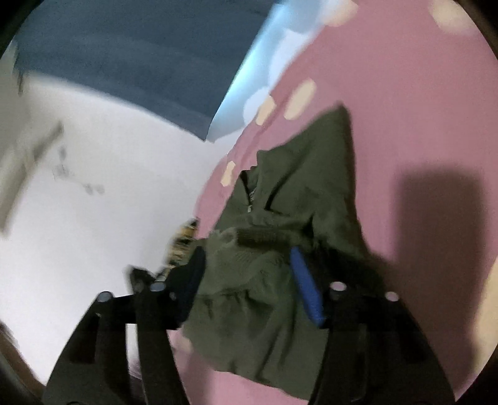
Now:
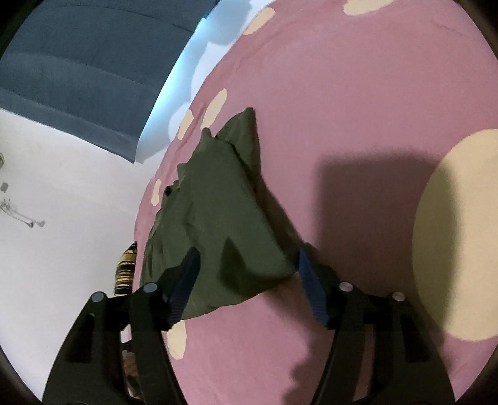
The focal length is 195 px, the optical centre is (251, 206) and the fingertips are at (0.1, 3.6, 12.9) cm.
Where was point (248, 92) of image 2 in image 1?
[337, 86]
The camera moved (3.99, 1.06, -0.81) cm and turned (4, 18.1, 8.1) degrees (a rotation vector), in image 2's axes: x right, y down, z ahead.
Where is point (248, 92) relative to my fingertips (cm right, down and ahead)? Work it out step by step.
Match in image 1: (337, 86)
Lens distortion: too large to triangulate
Estimated depth ≈ 27.2 cm
Right of the camera ≈ -0.5 cm
Down from the camera ≈ -18.1 cm
From the fingertips = (right, down, depth) - fingertips = (-0.5, -18.1, 27.2) - (0.1, 3.6, 12.9) = (-0.6, -21.7, 14.3) cm
Is that point where the fingertips would close? no
